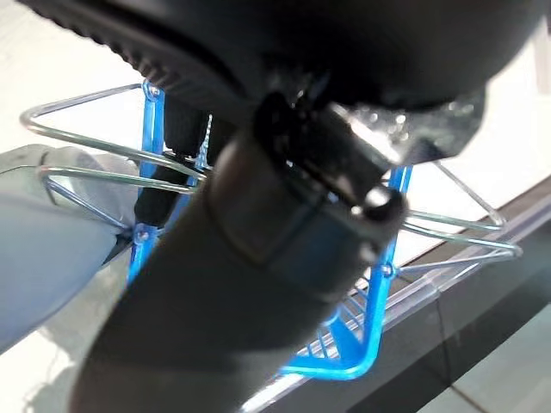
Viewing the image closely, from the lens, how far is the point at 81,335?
1.642ft

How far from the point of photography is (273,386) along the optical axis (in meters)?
0.511

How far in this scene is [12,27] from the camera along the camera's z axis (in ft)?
1.292

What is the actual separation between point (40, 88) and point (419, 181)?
847 millimetres

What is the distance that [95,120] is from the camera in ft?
1.489

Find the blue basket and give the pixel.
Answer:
(379, 285)

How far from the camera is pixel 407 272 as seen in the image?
0.714 meters

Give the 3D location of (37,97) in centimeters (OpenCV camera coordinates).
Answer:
(-39.7, -20.2, 42.1)

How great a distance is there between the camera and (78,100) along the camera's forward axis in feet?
1.444

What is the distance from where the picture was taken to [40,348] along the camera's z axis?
1.574ft

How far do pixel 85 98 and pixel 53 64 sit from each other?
0.067 m

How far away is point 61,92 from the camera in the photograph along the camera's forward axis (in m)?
0.431

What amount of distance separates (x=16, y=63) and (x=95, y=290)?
16.01 inches

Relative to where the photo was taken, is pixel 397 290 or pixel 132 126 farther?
pixel 397 290

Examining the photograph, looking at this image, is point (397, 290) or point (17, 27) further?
point (397, 290)

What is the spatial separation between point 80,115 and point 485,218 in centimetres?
110.8

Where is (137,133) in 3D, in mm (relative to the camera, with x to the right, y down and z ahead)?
(-258, -158, 477)
